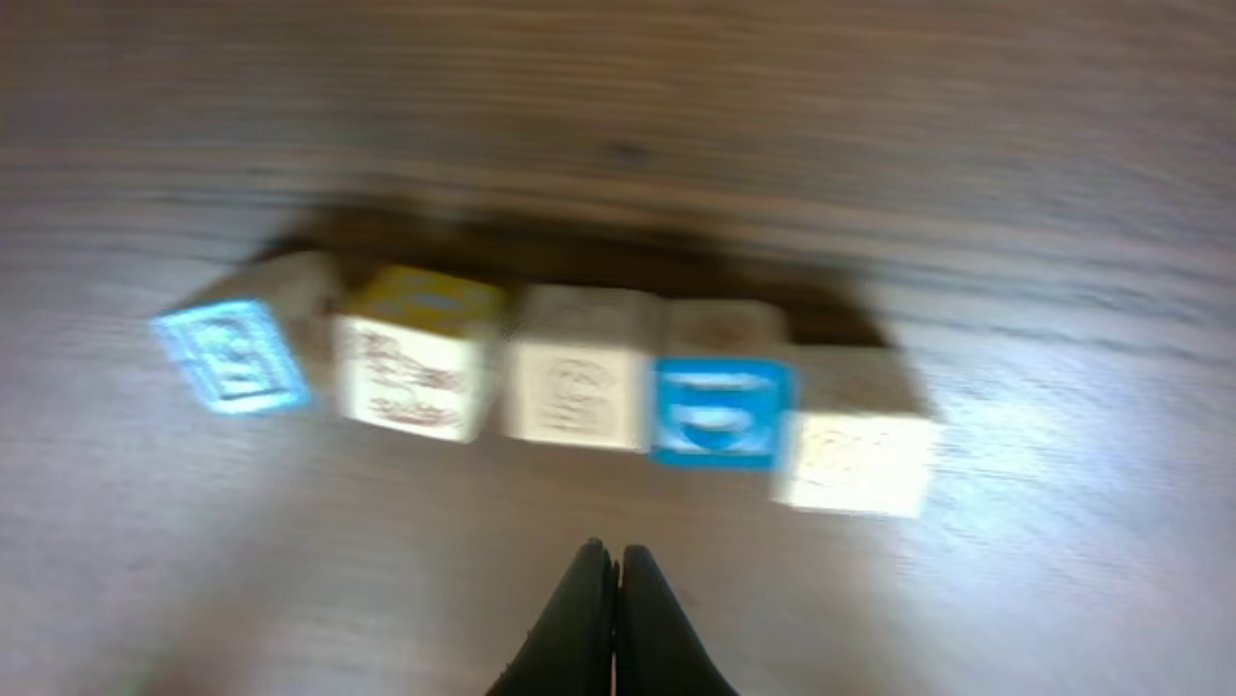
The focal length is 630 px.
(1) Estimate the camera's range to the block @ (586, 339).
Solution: 14.3cm.
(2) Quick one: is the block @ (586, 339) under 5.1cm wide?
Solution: Yes.
